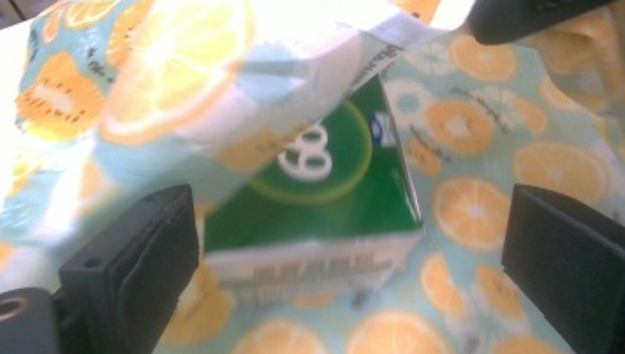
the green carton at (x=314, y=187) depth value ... 0.138 meters
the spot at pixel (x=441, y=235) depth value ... 0.210 meters
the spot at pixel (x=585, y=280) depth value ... 0.068 meters
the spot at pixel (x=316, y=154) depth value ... 0.144 meters
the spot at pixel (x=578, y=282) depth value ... 0.069 meters
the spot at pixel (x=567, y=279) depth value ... 0.072 meters
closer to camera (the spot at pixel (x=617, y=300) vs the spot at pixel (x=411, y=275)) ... the spot at pixel (x=617, y=300)
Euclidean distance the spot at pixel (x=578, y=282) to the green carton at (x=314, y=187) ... 0.085 meters
